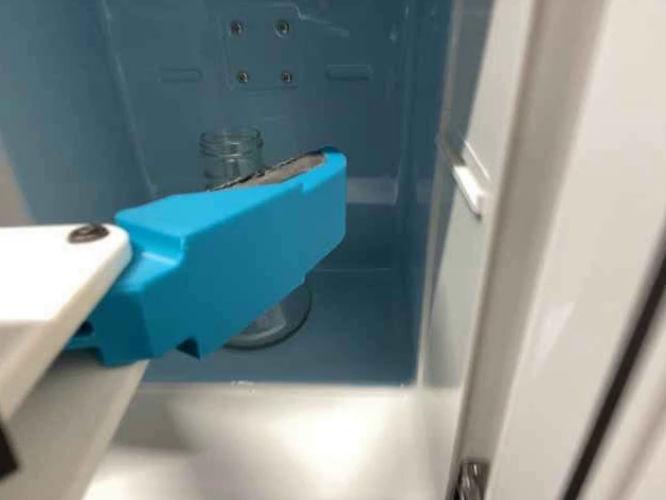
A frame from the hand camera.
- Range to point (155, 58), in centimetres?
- 31.1 cm
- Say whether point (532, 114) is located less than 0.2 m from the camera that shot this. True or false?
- true
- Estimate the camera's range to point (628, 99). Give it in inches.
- 4.0 in
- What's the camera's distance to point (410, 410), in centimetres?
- 26.7 cm
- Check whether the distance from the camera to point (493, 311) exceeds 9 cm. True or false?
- true
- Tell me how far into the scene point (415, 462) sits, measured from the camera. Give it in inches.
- 9.5 in
